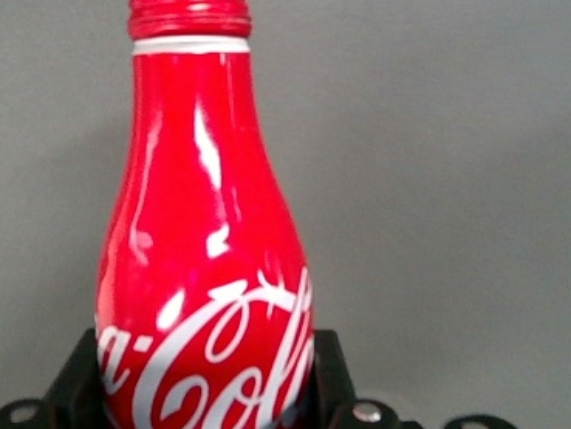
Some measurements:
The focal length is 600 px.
(1) From where the camera stands, is the point at 265,356 or the point at 304,8 closer? Reply in plain English.
Solution: That's the point at 265,356.
(2) How far does the camera sit from the point at 565,123? Reply in plain English.
Solution: About 31 centimetres from the camera.
(3) Find the distance between the point at 71,400 and the camera. Reply in plain English.
Solution: Roughly 12 centimetres from the viewpoint.
(4) What's the distance to the point at 78,384 from the camera position? Reply in plain English.
Solution: Around 12 centimetres.
(5) What distance is the point at 126,107 from the camera at? Reply in plain English.
Solution: 26 centimetres or so.
(6) How far off is the point at 458,72 from whoever took this picture? Reply in plain English.
Solution: The camera is 29 centimetres from the point at 458,72.
